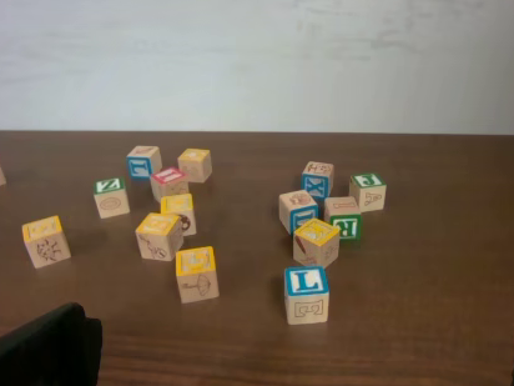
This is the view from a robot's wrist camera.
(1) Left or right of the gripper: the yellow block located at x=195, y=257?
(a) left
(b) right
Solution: (a) left
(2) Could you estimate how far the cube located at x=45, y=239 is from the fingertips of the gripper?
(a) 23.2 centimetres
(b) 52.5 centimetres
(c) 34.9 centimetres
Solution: (c) 34.9 centimetres
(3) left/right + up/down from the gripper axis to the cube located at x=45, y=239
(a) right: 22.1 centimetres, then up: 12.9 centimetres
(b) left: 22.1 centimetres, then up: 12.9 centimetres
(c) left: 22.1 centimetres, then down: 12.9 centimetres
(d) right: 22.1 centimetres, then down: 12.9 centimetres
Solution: (c) left: 22.1 centimetres, then down: 12.9 centimetres
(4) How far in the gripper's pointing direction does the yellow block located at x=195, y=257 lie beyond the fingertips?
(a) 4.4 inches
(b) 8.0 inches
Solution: (b) 8.0 inches
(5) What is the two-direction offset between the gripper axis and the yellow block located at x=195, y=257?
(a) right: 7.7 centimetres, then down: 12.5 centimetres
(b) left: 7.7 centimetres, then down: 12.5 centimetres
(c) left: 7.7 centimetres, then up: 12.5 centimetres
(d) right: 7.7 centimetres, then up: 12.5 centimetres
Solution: (b) left: 7.7 centimetres, then down: 12.5 centimetres
